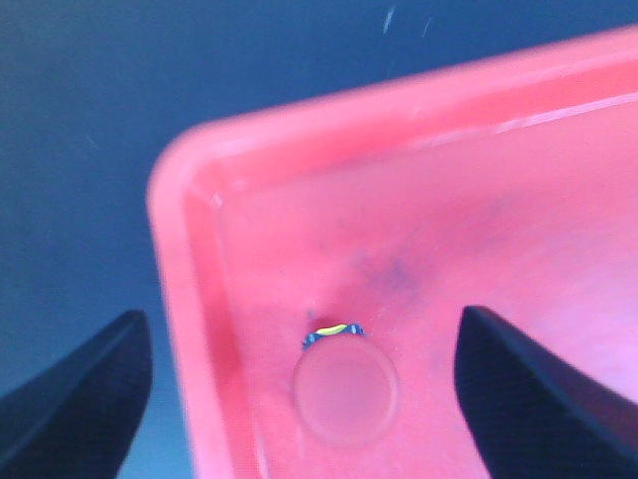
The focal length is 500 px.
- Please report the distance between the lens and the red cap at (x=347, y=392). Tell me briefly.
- Seen from the camera, the red cap at (x=347, y=392) lies at a depth of 18.4 cm.
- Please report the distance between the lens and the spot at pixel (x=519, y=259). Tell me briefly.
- Seen from the camera, the spot at pixel (x=519, y=259) lies at a depth of 26.8 cm.
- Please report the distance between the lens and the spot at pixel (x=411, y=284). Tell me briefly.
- Seen from the camera, the spot at pixel (x=411, y=284) lies at a depth of 26.6 cm.
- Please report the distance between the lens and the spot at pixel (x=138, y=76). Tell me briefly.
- Seen from the camera, the spot at pixel (x=138, y=76) lies at a depth of 28.9 cm.
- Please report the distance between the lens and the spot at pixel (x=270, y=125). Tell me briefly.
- Seen from the camera, the spot at pixel (x=270, y=125) lies at a depth of 25.1 cm.
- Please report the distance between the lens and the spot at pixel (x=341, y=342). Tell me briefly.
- Seen from the camera, the spot at pixel (x=341, y=342) lies at a depth of 18.7 cm.
